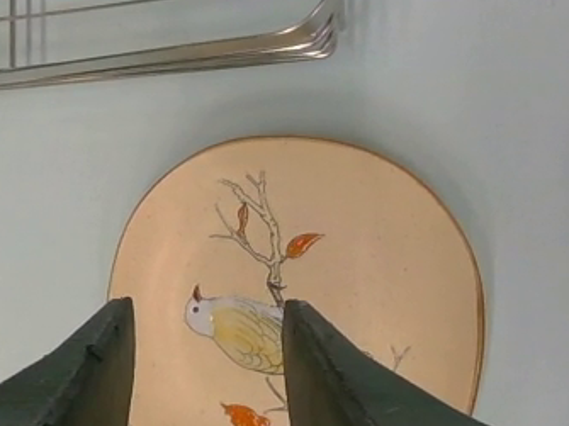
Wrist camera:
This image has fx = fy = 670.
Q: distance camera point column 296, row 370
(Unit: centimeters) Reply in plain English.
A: The distance between the lens and point column 296, row 370 is 12.5 centimetres.
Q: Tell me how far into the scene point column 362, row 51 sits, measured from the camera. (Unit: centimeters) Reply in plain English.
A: From the lens, point column 362, row 51 is about 35.4 centimetres away.
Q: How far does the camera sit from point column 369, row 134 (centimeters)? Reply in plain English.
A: The depth of point column 369, row 134 is 35.3 centimetres.
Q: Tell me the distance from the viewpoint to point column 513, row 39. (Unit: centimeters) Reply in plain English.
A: From where the picture was taken, point column 513, row 39 is about 33.5 centimetres away.
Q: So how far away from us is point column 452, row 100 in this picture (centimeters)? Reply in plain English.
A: The distance between the lens and point column 452, row 100 is 34.3 centimetres.
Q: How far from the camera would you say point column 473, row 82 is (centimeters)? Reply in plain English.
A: The camera is separated from point column 473, row 82 by 34.0 centimetres.
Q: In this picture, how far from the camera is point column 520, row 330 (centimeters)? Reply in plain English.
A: The range from the camera to point column 520, row 330 is 33.3 centimetres.
